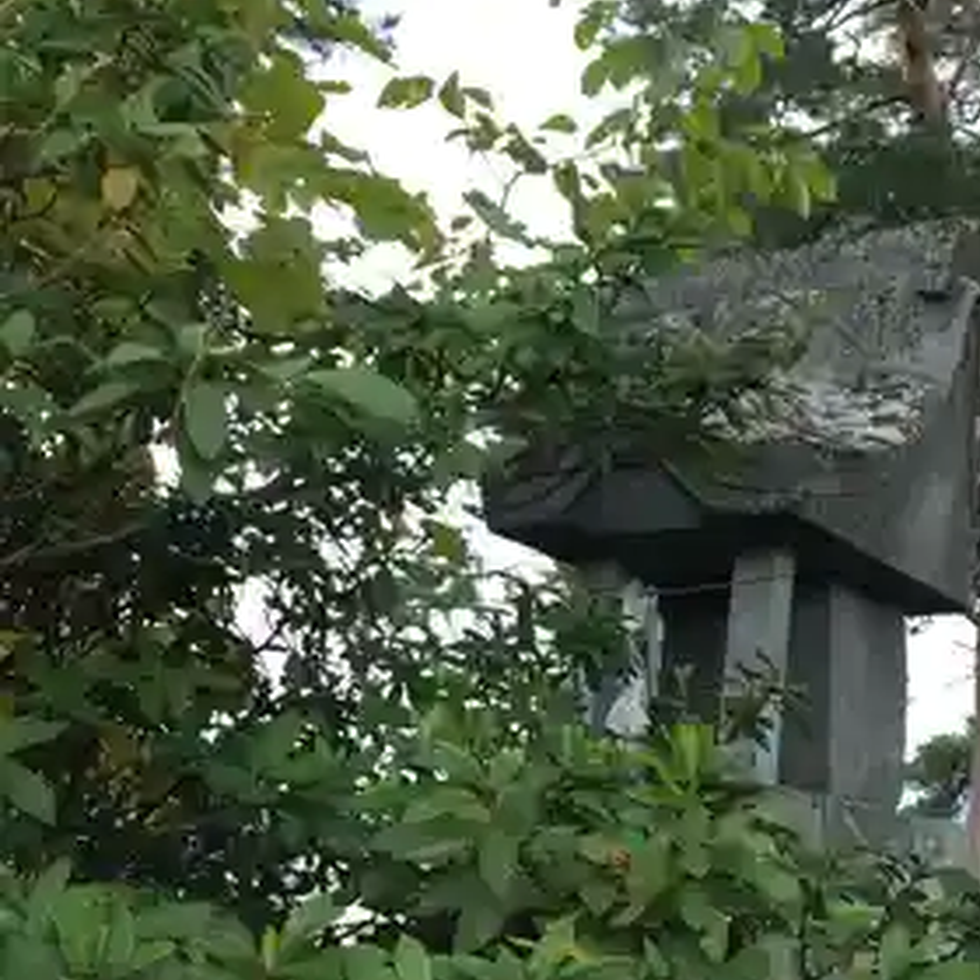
Q: Can the hand, opened 1 meter, get around the stone lantern? Answer yes or no.
A: yes
Q: How far away from the viewer does the stone lantern sit? Tell me briefly.
A: In camera coordinates, the stone lantern has a depth of 3.37 meters.
